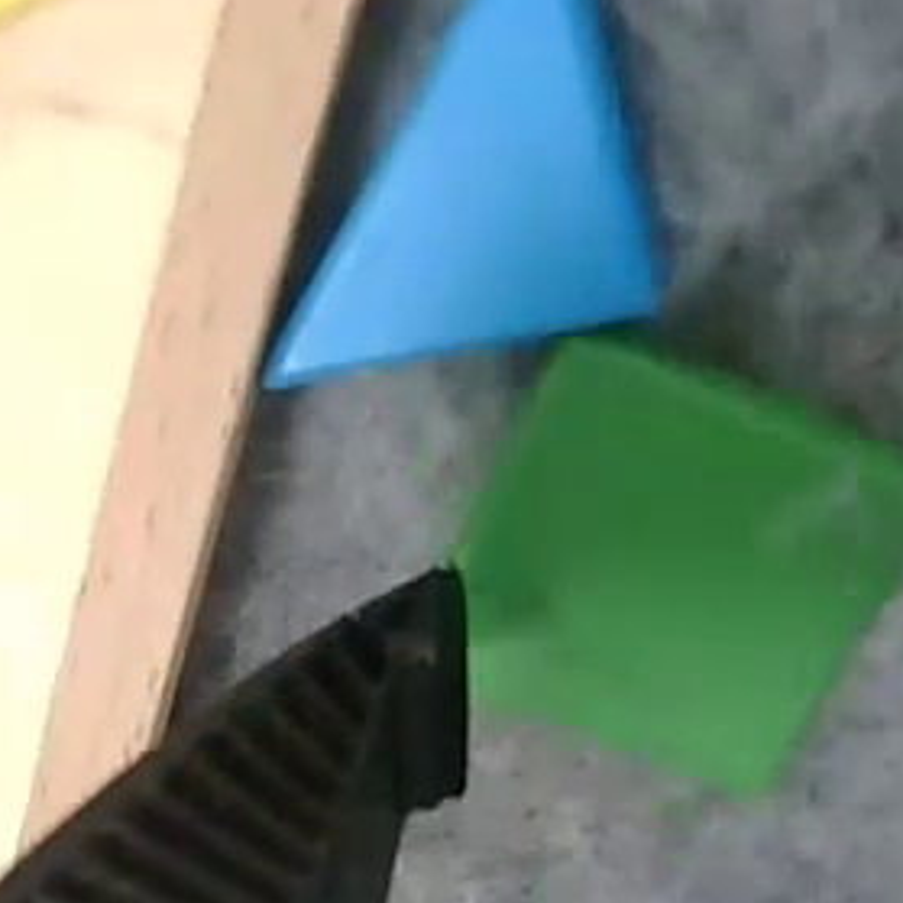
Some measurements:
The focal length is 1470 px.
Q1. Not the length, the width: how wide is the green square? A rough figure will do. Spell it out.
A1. thirty-four millimetres

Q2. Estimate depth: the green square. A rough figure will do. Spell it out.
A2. one hundred twenty-four millimetres

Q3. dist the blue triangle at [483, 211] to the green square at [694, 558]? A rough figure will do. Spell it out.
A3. thirty-five millimetres

